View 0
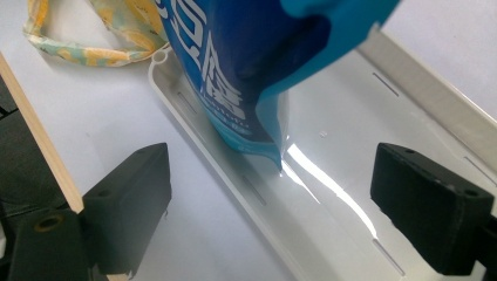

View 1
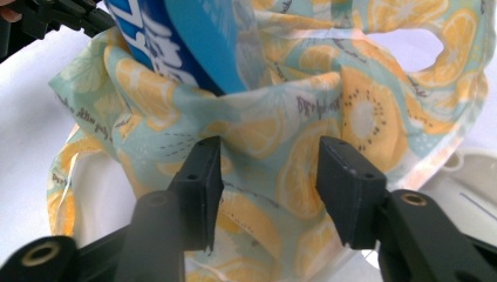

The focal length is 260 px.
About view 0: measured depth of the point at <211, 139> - 25.9 cm
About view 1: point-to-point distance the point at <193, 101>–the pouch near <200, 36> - 2.3 cm
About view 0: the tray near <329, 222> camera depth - 22.9 cm
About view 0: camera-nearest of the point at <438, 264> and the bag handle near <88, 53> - The point at <438, 264>
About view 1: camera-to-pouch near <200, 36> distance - 8.6 cm
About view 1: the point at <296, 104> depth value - 9.9 cm
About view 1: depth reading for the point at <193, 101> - 9.6 cm
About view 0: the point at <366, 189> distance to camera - 23.5 cm
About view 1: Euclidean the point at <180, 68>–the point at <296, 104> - 4.6 cm
